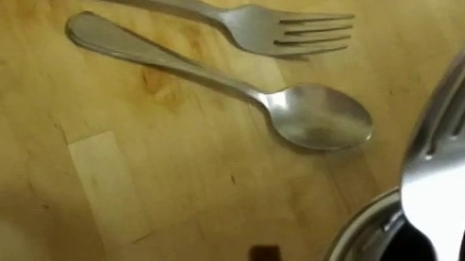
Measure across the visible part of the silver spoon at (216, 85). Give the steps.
Actual size ≈ 16.4 cm
Opposite edges: (70, 40), (370, 134)
Size in the image = √((370 − 70)² + (134 − 40)²) = 314 px
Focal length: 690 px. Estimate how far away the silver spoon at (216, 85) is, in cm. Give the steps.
Distance from the camera = focal length × actual size / size in the image = 690 × 16.4 / 314 = 36.0 cm
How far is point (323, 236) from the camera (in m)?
0.352
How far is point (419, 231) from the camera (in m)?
0.190
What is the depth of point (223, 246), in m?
0.347
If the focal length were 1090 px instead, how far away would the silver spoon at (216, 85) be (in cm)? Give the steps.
Distance from the camera = focal length × actual size / size in the image = 1090 × 16.4 / 314 = 56.9 cm
